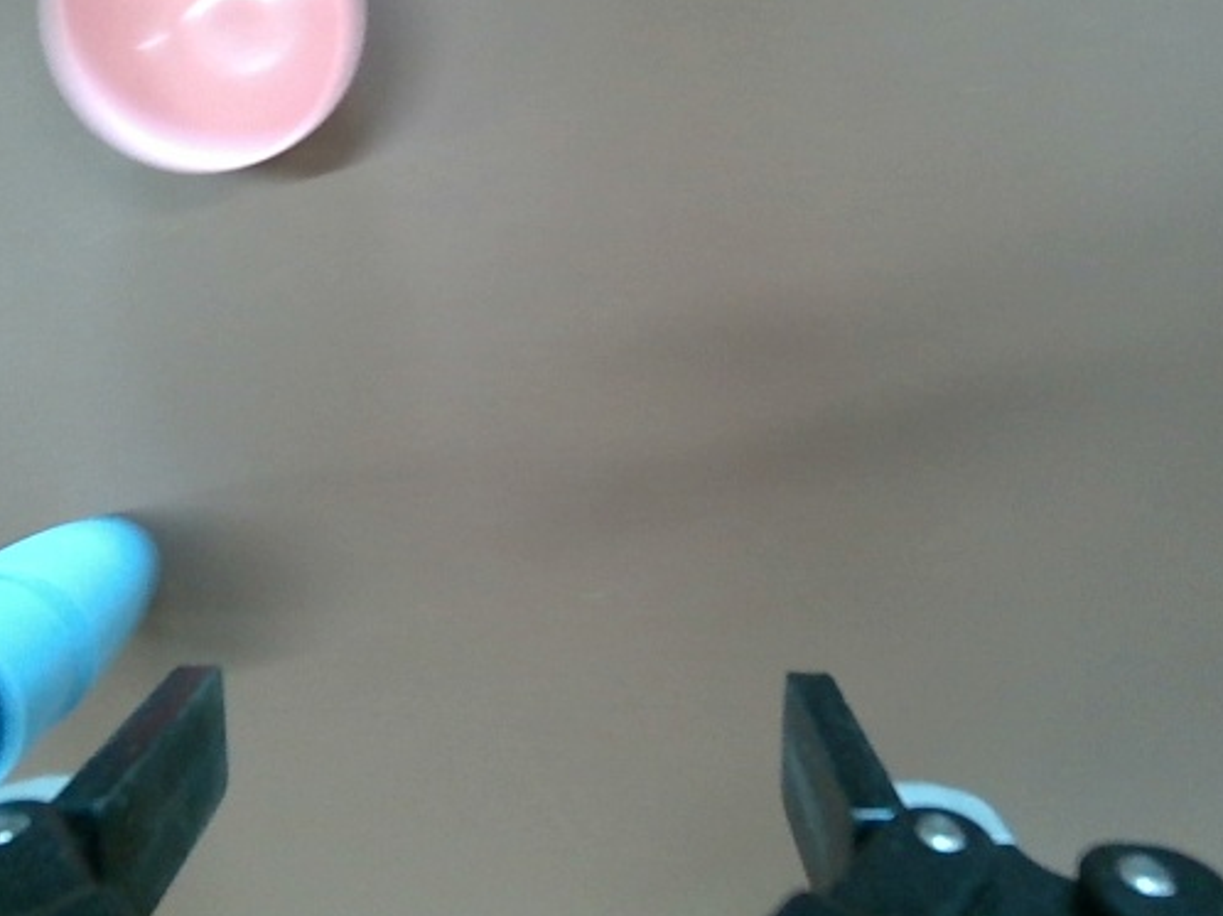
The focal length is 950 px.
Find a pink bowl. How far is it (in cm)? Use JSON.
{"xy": [202, 6], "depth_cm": 45.9}
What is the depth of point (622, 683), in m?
0.522
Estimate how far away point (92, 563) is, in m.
0.433
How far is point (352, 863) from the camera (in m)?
0.532
